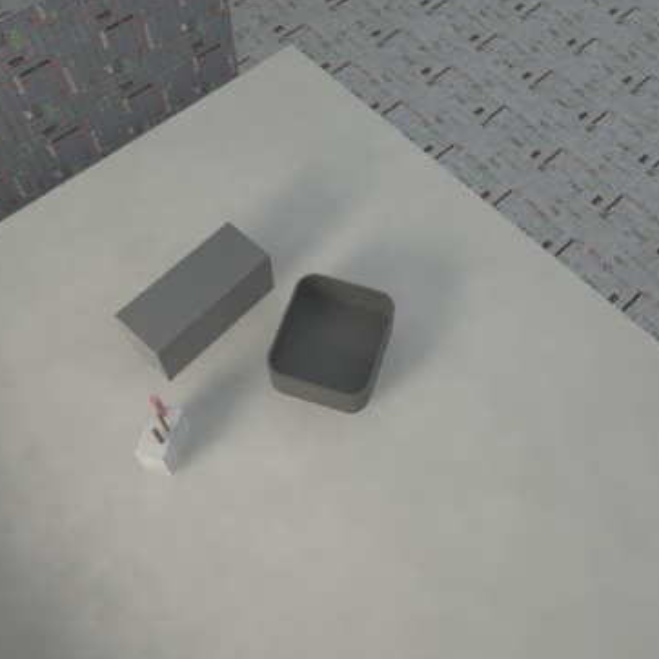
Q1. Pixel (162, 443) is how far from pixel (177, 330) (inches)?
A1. 5 inches

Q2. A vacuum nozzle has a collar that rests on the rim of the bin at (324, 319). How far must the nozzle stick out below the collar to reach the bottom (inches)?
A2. 2 inches

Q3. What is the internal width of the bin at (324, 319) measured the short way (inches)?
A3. 5 inches

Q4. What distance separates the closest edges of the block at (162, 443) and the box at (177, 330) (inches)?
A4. 2 inches

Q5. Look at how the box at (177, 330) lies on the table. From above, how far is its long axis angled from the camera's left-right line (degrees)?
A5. 47 deg

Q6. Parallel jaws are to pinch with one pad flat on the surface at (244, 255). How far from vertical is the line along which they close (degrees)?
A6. 0 deg

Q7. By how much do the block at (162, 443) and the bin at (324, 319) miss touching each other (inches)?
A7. 4 inches

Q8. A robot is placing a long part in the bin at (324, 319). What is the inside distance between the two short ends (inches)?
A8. 6 inches

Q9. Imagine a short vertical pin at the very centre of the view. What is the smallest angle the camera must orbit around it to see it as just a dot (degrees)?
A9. 26 deg

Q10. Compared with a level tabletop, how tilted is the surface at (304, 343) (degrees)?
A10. 0 deg

